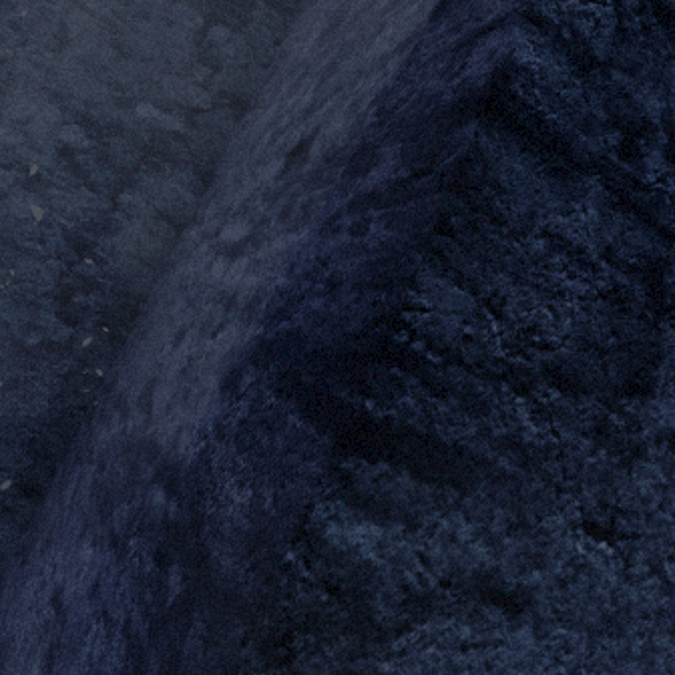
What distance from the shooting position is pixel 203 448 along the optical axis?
154 cm

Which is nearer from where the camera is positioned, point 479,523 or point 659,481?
point 479,523

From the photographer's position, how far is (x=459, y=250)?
111cm

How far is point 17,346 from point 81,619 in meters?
1.72

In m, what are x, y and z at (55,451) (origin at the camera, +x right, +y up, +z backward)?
(-1.40, -0.55, -3.14)

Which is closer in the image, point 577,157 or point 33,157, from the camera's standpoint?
point 577,157

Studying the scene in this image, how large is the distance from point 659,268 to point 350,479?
2.42 ft

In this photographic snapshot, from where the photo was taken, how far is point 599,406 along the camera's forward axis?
1.25 m

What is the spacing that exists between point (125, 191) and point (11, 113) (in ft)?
2.29

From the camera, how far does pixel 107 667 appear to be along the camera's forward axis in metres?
1.44

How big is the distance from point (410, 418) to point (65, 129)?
2776 millimetres

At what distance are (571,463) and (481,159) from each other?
547 millimetres

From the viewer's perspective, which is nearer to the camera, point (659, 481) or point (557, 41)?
point (557, 41)

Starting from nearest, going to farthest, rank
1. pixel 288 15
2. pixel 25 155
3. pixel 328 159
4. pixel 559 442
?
pixel 559 442
pixel 328 159
pixel 25 155
pixel 288 15

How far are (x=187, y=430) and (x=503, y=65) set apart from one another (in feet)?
3.79

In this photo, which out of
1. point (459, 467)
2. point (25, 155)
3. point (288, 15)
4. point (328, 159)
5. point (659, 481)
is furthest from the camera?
point (288, 15)

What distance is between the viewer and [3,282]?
2984mm

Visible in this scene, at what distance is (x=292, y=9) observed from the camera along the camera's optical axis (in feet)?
11.7

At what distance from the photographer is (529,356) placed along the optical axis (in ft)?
3.87

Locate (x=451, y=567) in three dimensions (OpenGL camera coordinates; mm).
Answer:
(169, -351, -1124)

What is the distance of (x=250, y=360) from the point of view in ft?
5.08

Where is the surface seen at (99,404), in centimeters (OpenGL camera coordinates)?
(-114, -31, -303)

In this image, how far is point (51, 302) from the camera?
309 cm
